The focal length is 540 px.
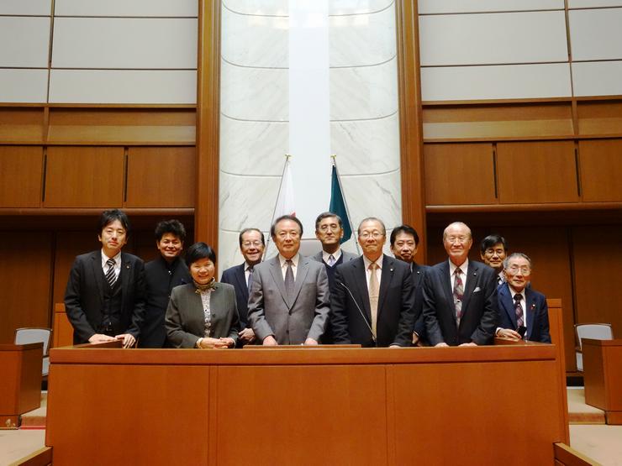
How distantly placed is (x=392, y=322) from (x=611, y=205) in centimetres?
344

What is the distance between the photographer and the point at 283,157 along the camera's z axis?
5062 millimetres

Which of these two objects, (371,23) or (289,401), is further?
(371,23)

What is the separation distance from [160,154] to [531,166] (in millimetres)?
3563

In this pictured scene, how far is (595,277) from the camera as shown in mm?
5293

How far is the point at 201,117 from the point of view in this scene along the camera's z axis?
491cm

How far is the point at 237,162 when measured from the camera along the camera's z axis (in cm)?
505

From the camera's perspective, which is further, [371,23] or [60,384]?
[371,23]

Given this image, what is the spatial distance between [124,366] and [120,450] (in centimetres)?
31

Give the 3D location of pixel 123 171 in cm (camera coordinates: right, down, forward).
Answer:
(-179, -59, 514)

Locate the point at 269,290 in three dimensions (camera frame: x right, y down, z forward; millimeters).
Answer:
(-206, 283, 2656)

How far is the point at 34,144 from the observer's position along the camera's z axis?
5.13 meters

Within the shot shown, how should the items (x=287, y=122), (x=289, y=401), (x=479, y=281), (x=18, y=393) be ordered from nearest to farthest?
(x=289, y=401) → (x=479, y=281) → (x=18, y=393) → (x=287, y=122)

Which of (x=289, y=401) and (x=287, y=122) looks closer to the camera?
(x=289, y=401)

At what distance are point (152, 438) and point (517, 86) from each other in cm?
474

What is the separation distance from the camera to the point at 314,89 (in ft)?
16.9

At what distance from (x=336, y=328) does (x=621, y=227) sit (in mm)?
4110

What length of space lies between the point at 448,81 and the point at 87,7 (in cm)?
367

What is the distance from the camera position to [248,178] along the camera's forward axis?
502 centimetres

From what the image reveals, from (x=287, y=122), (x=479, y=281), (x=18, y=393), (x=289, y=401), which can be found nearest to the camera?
(x=289, y=401)

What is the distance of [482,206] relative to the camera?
16.6ft

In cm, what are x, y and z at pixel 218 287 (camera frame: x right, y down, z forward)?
(-45, 27, 263)

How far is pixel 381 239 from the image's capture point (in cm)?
269
